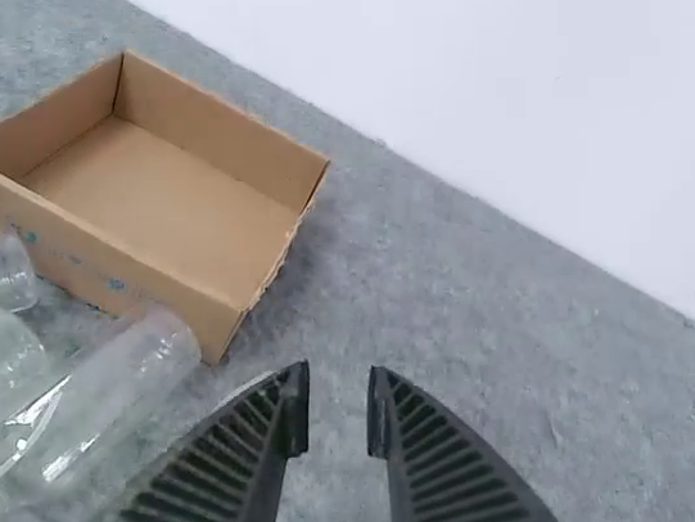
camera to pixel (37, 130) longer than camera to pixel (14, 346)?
Yep.
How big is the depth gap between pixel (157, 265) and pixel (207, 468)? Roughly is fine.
207 millimeters.
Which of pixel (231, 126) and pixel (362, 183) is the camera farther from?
Pixel (362, 183).
